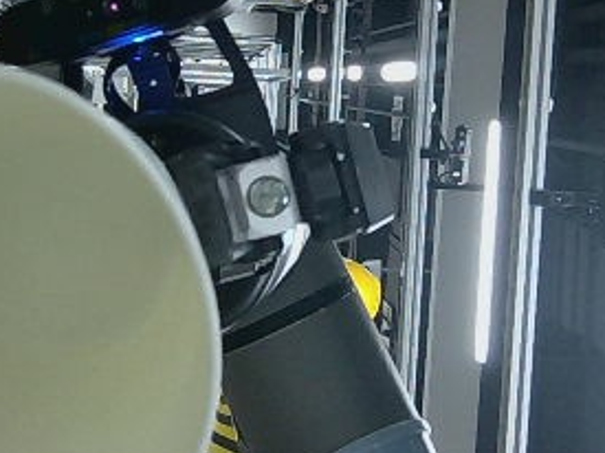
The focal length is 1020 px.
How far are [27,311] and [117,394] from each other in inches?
0.97

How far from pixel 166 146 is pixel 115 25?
0.167 ft

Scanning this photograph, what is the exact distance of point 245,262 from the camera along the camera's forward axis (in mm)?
233

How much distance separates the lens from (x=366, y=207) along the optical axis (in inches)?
9.15

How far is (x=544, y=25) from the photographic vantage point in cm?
138.4

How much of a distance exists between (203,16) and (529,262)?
118.2 cm

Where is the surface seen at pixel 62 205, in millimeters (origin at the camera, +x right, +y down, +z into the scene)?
(-45, -4, 190)

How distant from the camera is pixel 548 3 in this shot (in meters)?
1.379

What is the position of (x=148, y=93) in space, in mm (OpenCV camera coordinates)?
(-49, -42, 321)

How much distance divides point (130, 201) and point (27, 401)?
4.3cm

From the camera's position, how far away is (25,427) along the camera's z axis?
0.190 meters

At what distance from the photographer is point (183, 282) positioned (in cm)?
18.8

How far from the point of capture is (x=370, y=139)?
0.797ft

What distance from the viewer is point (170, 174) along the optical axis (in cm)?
20.6

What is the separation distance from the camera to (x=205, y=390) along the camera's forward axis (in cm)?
17.7

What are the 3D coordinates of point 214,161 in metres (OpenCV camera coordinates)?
(-0.020, -0.015, 0.229)

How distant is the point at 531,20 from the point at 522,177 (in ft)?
0.701
